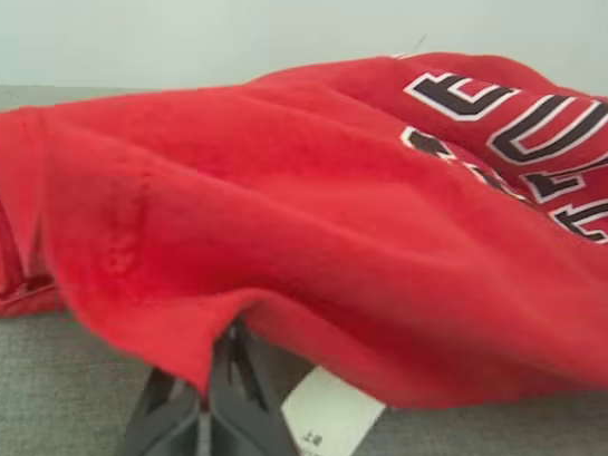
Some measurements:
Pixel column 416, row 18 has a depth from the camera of 52.9 centimetres.
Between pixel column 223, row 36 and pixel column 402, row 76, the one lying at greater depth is pixel column 223, row 36.
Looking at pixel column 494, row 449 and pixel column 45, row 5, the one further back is pixel column 45, row 5.
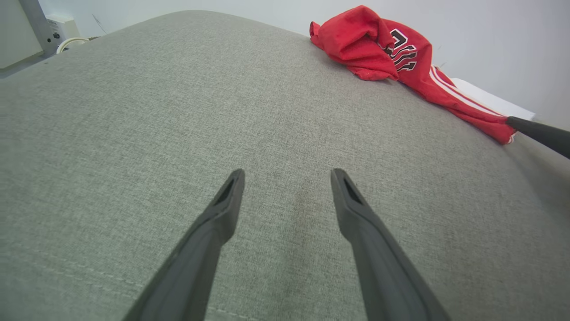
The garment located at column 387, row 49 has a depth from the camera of 27.0 centimetres.
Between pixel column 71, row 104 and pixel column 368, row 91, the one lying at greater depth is pixel column 368, row 91.
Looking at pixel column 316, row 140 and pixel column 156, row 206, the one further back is pixel column 316, row 140.
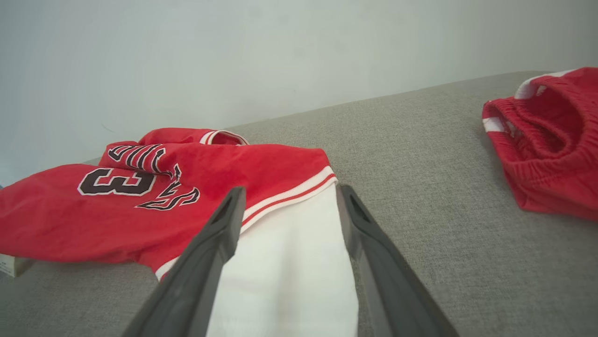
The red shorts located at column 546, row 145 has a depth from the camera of 14.2 centimetres.
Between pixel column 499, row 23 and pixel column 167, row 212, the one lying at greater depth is pixel column 499, row 23.
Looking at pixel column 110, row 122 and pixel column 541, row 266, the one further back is pixel column 110, row 122.
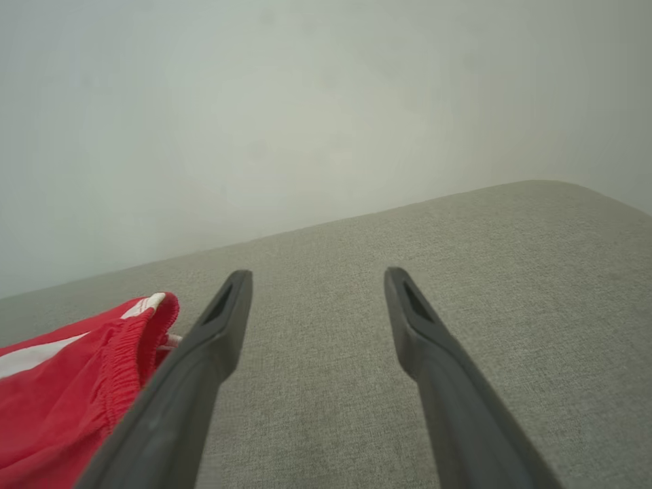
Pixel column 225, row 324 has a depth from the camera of 8.4 centimetres.
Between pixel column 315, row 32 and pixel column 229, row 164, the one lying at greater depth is pixel column 229, row 164.
